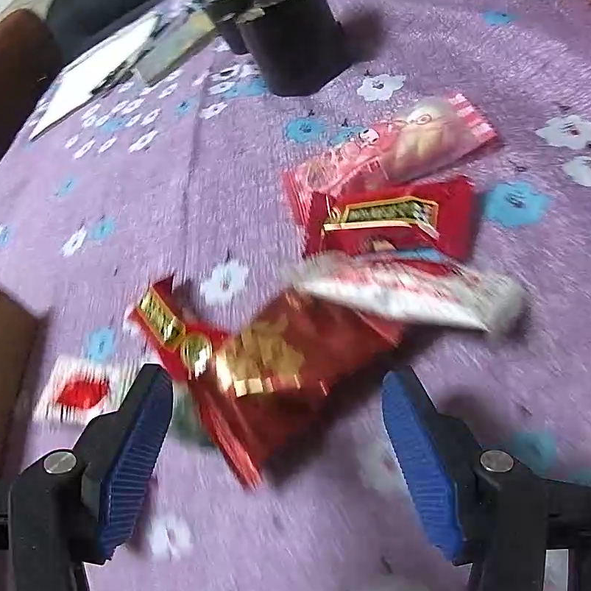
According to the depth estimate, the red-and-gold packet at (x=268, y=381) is 14.0 centimetres from the camera.
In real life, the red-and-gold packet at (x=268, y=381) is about 6.4 centimetres long.
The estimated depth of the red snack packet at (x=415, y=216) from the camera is 15.8 centimetres.
